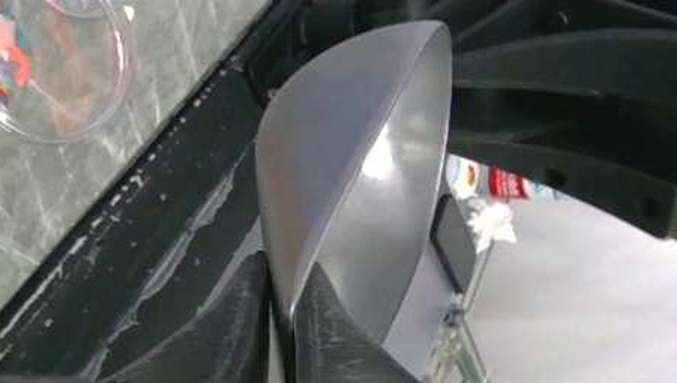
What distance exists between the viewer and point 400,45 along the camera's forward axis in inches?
6.43

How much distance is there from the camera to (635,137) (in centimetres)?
21.4

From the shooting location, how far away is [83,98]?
0.41m

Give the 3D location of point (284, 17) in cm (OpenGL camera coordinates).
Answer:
(-4.8, 15.3, -57.0)

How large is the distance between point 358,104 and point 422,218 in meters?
0.08

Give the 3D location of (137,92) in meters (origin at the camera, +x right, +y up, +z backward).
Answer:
(-0.139, 0.068, -0.443)

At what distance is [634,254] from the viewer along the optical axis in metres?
1.38

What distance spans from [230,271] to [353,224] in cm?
34.1

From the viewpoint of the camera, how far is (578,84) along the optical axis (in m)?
0.20

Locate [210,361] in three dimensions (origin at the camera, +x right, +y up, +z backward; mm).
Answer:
(-17, -22, -85)

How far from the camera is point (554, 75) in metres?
0.21

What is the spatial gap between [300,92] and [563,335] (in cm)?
166.2

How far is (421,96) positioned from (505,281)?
1474 millimetres

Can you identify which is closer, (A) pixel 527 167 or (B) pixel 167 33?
(A) pixel 527 167

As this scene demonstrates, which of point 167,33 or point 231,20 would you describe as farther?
point 231,20

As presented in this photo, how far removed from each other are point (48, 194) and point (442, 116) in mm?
273

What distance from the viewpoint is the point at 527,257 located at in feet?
4.97

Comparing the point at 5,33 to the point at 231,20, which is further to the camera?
the point at 231,20

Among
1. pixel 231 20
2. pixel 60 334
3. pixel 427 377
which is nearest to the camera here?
pixel 60 334

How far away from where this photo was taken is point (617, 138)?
0.712ft

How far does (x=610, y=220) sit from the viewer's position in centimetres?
133.7

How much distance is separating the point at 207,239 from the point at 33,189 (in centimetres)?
14.7

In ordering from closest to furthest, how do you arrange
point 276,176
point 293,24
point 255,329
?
point 255,329 < point 276,176 < point 293,24
